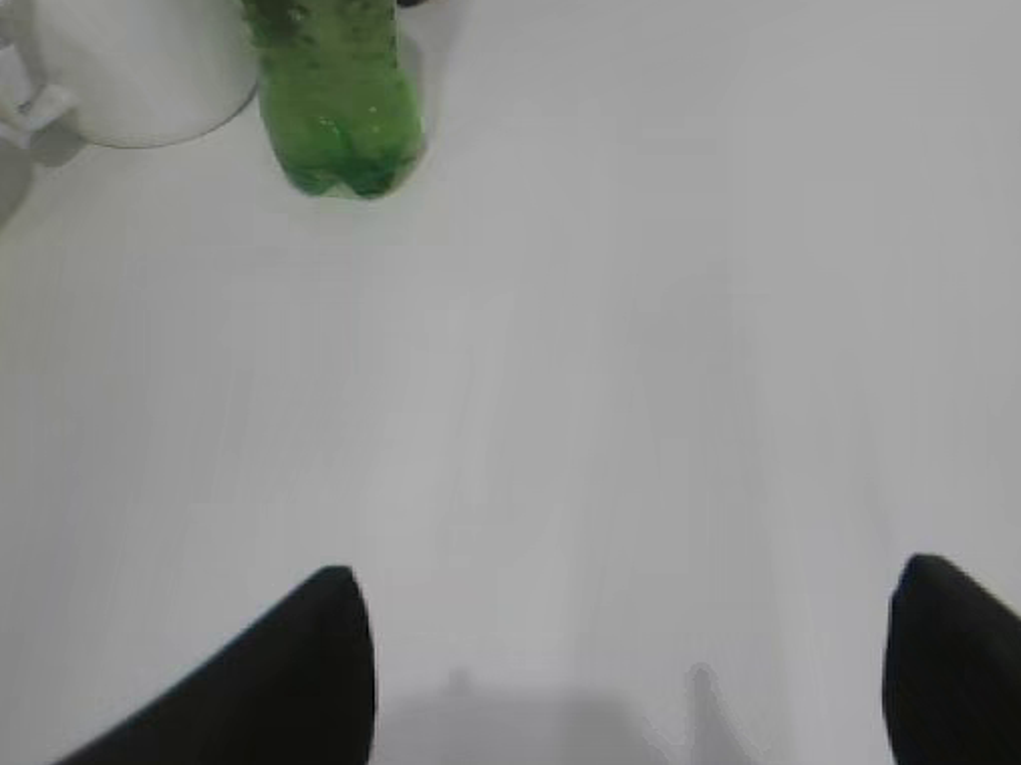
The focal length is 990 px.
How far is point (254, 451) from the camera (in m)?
0.286
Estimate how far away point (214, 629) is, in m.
0.255
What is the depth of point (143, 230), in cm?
33.6
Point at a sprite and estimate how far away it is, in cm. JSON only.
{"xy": [329, 89], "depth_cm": 31.5}
